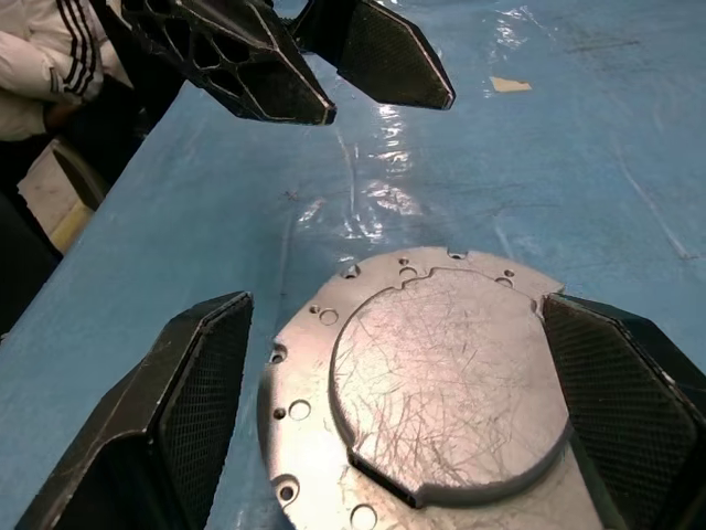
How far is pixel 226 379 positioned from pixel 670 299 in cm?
15.5

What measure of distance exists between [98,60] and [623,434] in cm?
103.9

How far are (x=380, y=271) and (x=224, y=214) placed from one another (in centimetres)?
13.2

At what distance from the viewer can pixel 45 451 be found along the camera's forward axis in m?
0.146

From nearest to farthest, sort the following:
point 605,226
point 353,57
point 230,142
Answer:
1. point 353,57
2. point 605,226
3. point 230,142

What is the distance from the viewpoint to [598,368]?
0.265 ft

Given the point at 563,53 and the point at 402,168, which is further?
the point at 563,53

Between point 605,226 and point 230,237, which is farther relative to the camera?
point 230,237

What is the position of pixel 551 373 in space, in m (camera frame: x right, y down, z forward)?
(0.043, 0.022, 0.092)

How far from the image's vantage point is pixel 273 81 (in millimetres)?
104

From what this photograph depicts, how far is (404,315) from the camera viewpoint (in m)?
0.103

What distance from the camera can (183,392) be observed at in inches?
2.58

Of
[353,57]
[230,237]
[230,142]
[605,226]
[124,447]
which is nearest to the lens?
[124,447]

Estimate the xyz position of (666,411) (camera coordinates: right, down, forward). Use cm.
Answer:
(4.7, 2.1, 6.4)

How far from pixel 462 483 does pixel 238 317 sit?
54 millimetres

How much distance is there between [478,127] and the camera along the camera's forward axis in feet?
0.822

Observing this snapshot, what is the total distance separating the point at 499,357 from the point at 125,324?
0.154 m

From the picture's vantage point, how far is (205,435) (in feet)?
0.242

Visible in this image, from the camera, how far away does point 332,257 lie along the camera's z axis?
192 mm

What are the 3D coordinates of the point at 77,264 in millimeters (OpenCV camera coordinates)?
(-136, -2, 217)

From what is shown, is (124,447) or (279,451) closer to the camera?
(124,447)

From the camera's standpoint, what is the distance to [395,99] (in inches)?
5.65

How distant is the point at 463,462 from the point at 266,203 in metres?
0.176
